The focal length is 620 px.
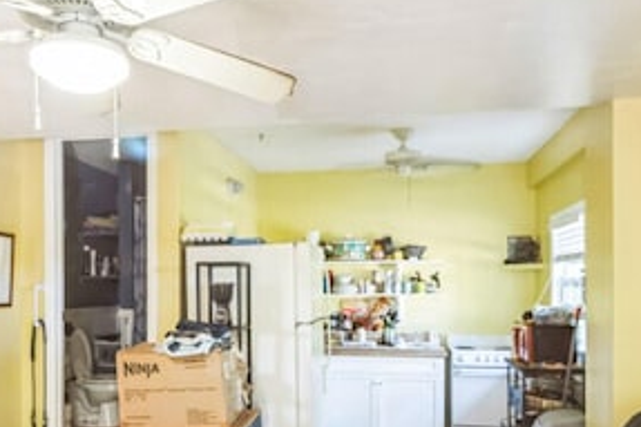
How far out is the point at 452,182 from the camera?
606cm

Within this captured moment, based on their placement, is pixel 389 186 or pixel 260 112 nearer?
pixel 260 112

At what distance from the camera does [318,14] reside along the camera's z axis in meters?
2.17

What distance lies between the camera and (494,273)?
5.92 m

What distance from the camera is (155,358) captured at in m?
2.99

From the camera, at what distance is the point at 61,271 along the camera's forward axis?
3861 millimetres

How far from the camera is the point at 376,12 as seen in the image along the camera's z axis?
7.14 ft

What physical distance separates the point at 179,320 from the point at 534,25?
2597 mm

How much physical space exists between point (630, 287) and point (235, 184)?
10.3 ft

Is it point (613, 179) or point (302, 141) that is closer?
point (613, 179)

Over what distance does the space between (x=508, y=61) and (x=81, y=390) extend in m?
3.55

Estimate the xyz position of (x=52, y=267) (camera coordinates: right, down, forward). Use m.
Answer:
(-1.73, 0.35, 3.84)

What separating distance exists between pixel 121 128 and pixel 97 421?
2.21 m

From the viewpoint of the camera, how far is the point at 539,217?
580 cm

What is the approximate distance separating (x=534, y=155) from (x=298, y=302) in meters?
2.79

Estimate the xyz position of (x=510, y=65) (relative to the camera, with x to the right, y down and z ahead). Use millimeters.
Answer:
(746, -571, 2729)

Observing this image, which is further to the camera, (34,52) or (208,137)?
(208,137)

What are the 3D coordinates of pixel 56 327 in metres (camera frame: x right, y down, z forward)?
(-1.71, 0.74, 3.80)

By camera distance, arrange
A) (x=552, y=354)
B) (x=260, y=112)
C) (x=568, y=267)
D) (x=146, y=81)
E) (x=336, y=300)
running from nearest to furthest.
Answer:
(x=146, y=81), (x=260, y=112), (x=552, y=354), (x=568, y=267), (x=336, y=300)

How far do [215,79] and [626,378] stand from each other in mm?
2364

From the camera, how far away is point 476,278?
233 inches

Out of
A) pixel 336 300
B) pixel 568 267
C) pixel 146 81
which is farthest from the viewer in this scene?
pixel 336 300

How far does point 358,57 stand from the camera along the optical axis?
8.48 ft
